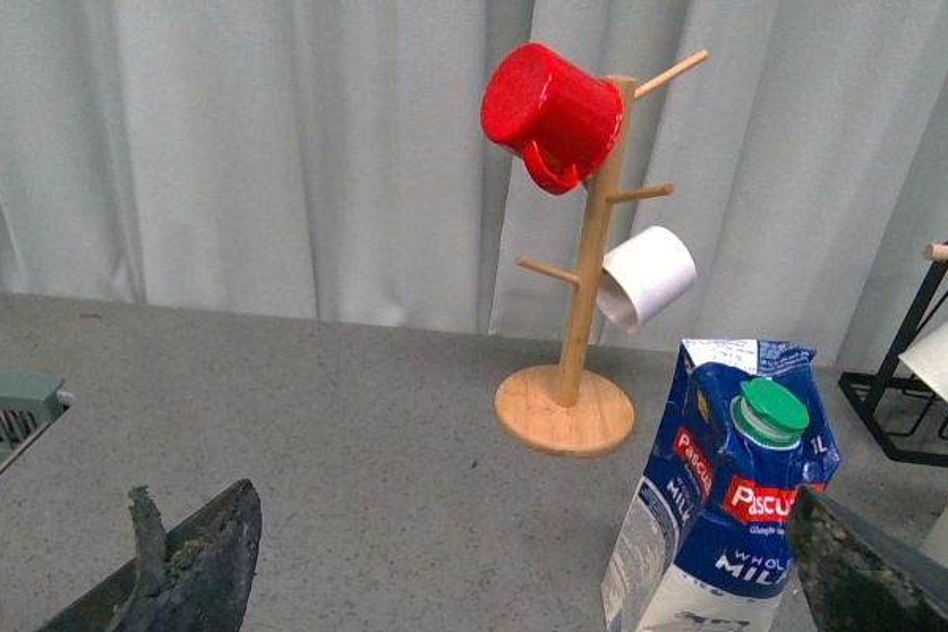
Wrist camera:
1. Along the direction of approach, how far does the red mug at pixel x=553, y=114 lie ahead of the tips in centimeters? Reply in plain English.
Around 35.2 centimeters forward.
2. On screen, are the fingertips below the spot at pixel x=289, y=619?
No.
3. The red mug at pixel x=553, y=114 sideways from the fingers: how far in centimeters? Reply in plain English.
5.0 centimeters right.
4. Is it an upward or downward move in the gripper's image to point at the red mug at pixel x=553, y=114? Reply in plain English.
It's up.
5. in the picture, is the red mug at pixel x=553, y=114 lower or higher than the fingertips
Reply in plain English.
In the picture, the red mug at pixel x=553, y=114 appears higher than the fingertips.
